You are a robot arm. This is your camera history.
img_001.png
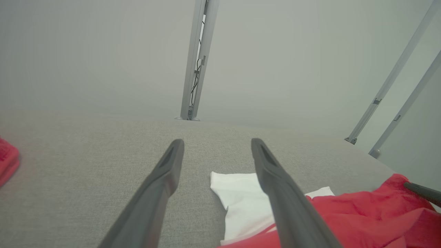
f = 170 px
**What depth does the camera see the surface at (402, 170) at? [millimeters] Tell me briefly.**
Around 822 mm.

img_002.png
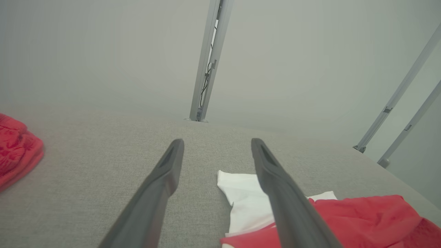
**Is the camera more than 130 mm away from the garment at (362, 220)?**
Yes.

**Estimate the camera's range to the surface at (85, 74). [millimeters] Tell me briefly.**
The depth is 587 mm.

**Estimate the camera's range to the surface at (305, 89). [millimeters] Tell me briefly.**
Somewhere near 784 mm.

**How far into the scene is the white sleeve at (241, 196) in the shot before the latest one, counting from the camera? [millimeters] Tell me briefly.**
It's 225 mm away.

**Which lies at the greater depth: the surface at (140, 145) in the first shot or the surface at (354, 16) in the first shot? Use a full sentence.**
The surface at (354, 16) in the first shot lies farther out.

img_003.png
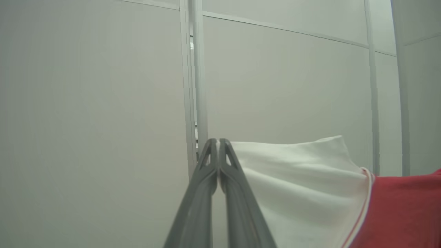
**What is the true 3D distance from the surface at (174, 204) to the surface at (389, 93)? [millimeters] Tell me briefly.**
1259 mm

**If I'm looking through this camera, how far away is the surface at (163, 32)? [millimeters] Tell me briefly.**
547 mm.

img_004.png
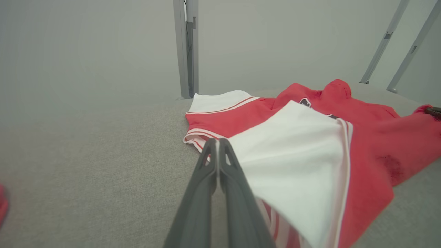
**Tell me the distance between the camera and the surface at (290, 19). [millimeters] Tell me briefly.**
Estimated at 624 mm.

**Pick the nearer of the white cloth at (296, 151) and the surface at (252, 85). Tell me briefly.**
The white cloth at (296, 151), it seems.

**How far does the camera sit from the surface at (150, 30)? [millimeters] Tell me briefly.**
Close to 490 mm.

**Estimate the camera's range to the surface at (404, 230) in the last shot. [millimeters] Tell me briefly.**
Somewhere near 150 mm.

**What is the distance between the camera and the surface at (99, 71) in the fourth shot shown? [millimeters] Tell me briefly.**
Around 500 mm.

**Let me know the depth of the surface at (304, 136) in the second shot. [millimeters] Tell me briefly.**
924 mm, roughly.

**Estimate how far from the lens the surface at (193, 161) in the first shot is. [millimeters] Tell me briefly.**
Its depth is about 287 mm.

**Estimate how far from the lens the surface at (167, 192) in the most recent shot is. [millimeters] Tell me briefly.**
169 mm from the camera.

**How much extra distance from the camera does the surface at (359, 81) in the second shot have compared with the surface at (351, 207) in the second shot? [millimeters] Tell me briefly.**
by 536 mm

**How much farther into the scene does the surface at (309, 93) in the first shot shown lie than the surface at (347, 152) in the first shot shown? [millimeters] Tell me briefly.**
Depth difference is 333 mm.

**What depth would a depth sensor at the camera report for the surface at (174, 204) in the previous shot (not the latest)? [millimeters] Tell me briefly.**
Somewhere near 549 mm.

